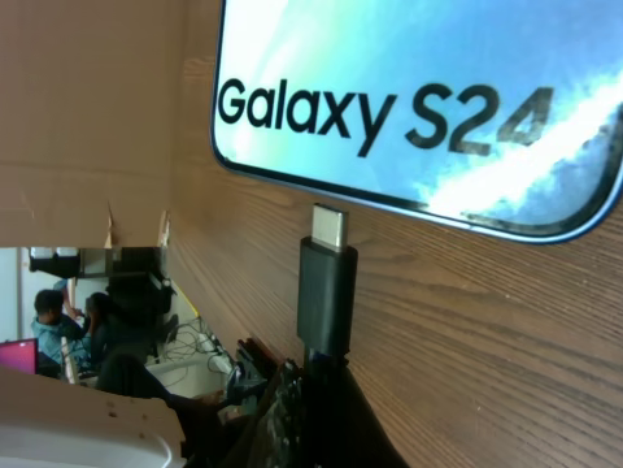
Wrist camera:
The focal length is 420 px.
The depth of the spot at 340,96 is 6.8 centimetres.
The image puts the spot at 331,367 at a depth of 8.5 centimetres.
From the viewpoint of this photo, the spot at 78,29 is 69.7 centimetres away.
